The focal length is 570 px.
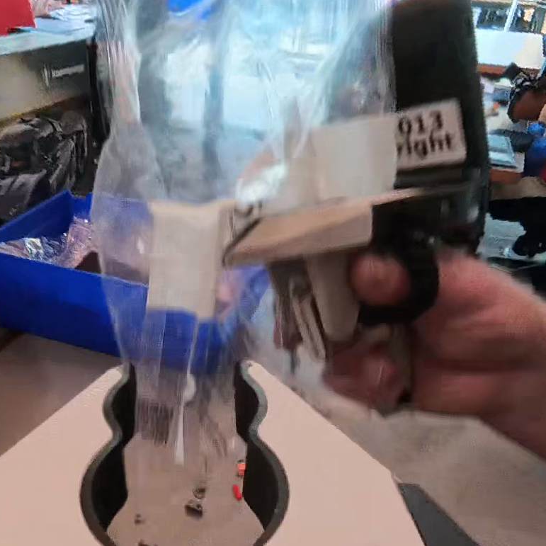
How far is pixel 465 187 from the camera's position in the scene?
0.278 m

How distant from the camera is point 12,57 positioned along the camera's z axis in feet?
2.180

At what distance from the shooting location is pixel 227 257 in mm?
222

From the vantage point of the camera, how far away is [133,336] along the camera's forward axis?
0.199 m

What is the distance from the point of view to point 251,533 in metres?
0.425

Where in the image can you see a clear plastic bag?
(243, 44)

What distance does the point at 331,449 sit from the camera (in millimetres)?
100

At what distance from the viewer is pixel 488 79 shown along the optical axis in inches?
106.13

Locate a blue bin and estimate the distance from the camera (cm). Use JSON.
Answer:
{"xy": [37, 280], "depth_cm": 59.3}
